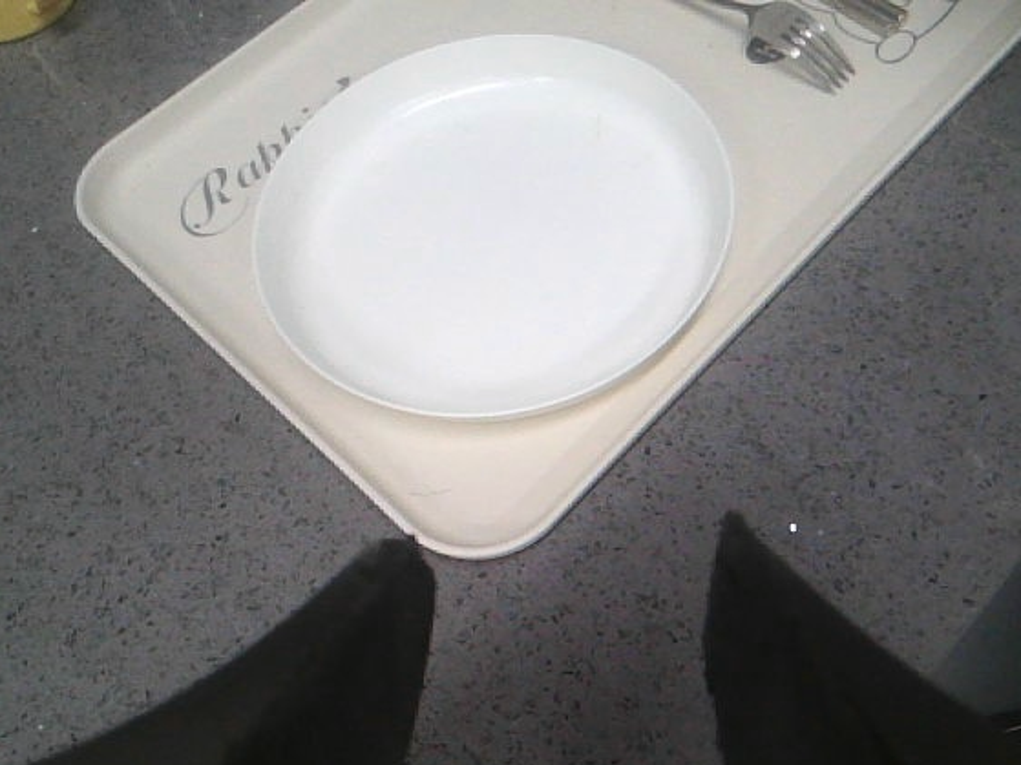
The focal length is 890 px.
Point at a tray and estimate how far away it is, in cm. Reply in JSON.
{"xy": [168, 192], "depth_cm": 38.7}
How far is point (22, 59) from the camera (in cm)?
44.3
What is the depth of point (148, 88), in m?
0.423
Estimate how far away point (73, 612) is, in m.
0.302
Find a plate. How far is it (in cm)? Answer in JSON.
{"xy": [497, 223], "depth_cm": 35.9}
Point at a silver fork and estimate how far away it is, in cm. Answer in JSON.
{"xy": [784, 31], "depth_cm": 39.7}
